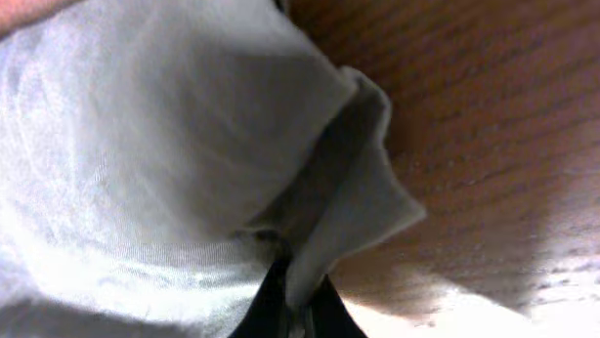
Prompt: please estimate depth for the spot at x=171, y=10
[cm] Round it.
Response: Around 9 cm.

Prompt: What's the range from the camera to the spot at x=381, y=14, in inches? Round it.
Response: It's 3 in away.

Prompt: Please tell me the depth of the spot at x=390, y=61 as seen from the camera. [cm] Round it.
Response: About 7 cm.

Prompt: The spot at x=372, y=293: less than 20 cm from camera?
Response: yes

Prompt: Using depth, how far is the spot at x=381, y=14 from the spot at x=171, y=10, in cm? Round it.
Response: Around 6 cm, point to point.

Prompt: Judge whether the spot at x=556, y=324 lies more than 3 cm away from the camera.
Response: yes

